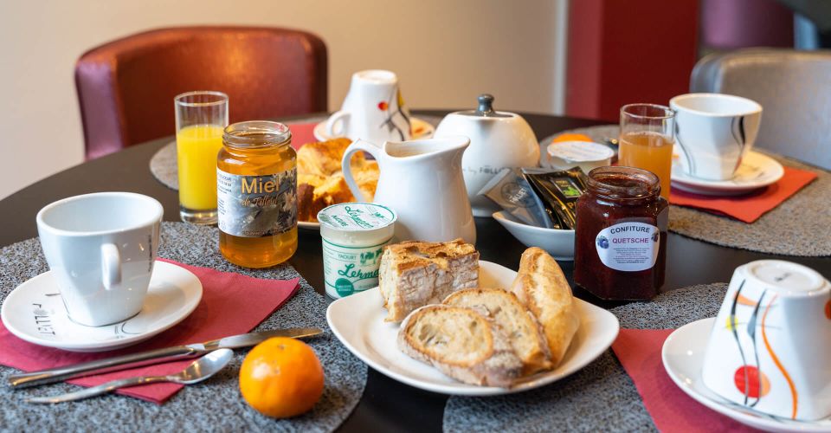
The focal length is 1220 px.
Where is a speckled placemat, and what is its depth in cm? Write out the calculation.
Location: (168, 152)
Edges: (150, 168), (441, 119)
Size in pixels = √((441 - 150)² + (168 - 119)²) = 295 px
True size ≈ 30.9 cm
Depth = focal length × true size / size in pixels = 1220 × 30.9 / 295 = 127.8 cm
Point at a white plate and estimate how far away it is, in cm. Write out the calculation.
Location: (420, 375)
Edges: (334, 333), (609, 344)
Size in pixels = √((609 - 334)² + (344 - 333)²) = 275 px
True size ≈ 19.2 cm
Depth = focal length × true size / size in pixels = 1220 × 19.2 / 275 = 85.2 cm
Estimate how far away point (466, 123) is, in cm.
112.6
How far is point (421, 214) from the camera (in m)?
0.979
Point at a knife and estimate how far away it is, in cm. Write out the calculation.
Location: (153, 356)
Edges: (10, 382), (322, 330)
Size in pixels = √((322 - 10)² + (382 - 330)²) = 316 px
True size ≈ 21.4 cm
Depth = focal length × true size / size in pixels = 1220 × 21.4 / 316 = 82.6 cm
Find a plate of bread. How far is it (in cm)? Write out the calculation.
Location: (469, 322)
Edges: (326, 312), (617, 330)
Size in pixels = √((617 - 326)² + (330 - 312)²) = 292 px
True size ≈ 19.9 cm
Depth = focal length × true size / size in pixels = 1220 × 19.9 / 292 = 83.1 cm
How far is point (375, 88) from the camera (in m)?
1.302
